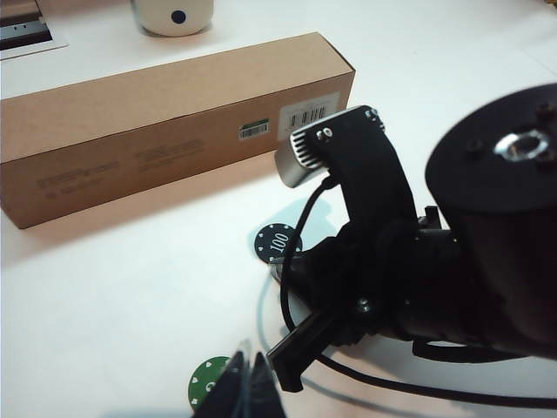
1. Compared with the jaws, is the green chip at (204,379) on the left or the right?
left
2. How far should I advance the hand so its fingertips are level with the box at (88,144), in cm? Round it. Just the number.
20
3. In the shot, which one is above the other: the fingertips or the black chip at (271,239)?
the black chip at (271,239)
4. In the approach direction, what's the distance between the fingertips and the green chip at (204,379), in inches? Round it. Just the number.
4
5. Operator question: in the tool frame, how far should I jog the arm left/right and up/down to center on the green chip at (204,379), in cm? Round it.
left by 4, down by 14
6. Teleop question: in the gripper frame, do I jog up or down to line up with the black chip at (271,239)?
down
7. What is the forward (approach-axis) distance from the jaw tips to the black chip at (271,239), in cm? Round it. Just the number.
20
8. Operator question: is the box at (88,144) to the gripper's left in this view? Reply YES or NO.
YES
